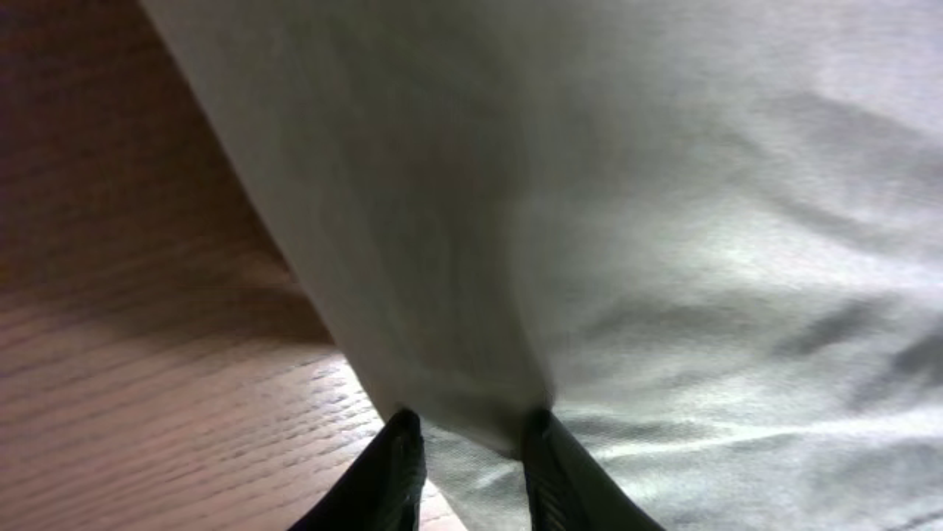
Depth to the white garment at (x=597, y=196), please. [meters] 0.104m.
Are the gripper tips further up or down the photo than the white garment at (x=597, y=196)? Down.
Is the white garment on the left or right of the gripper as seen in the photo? Right.
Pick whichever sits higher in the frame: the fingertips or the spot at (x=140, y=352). The spot at (x=140, y=352).
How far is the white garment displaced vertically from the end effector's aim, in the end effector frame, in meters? 0.040m up.
